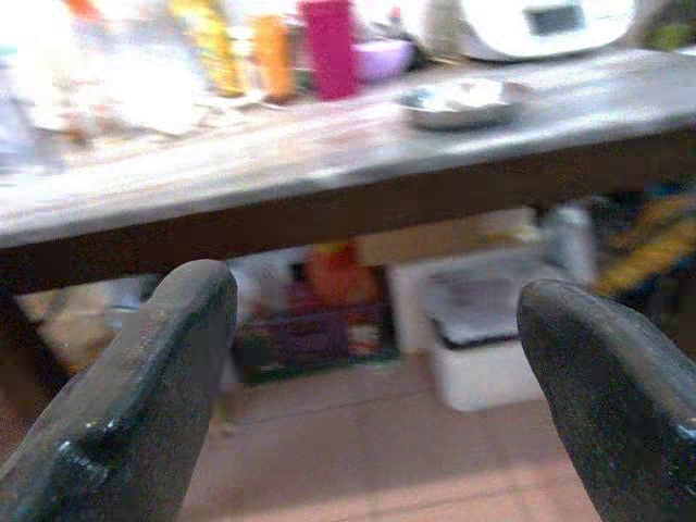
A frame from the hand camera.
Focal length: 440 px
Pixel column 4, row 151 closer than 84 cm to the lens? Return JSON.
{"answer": true}

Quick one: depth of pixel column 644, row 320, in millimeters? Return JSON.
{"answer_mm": 74}

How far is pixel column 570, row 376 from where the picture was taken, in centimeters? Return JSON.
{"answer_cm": 8.1}

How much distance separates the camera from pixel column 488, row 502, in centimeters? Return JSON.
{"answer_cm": 86.2}

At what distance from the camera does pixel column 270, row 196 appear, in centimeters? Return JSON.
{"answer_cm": 46.0}

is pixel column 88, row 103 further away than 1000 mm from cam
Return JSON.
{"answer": false}

